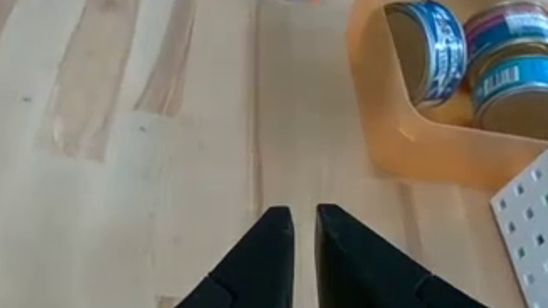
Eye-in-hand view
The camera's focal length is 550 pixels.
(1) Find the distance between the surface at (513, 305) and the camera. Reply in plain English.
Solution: The surface at (513, 305) has a depth from the camera of 15 inches.
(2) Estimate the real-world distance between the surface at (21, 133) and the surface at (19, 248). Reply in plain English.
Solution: The straight-line distance between the surface at (21, 133) and the surface at (19, 248) is 3 inches.
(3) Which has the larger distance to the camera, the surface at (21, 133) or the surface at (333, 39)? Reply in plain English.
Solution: Given the surface at (21, 133) and the surface at (333, 39), the farther one from the lens is the surface at (333, 39).
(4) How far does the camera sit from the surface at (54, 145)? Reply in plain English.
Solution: The z-distance from the camera to the surface at (54, 145) is 13 inches.
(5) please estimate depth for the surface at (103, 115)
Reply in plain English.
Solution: The camera sees the surface at (103, 115) at a depth of 14 inches.
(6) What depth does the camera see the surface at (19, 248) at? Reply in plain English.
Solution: The distance from the camera to the surface at (19, 248) is 11 inches.
